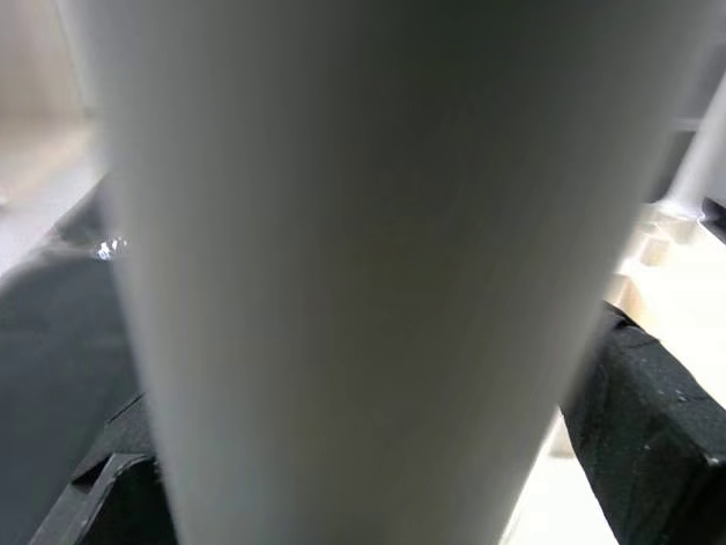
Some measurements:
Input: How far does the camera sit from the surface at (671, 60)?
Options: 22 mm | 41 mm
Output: 41 mm
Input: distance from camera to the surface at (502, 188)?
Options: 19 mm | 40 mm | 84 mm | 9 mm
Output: 40 mm
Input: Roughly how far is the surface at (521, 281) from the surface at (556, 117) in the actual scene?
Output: 15 mm
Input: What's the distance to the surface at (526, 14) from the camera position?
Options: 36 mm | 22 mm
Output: 36 mm
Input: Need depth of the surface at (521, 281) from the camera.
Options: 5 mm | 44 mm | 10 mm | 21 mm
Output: 44 mm
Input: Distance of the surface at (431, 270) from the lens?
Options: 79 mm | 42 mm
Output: 42 mm
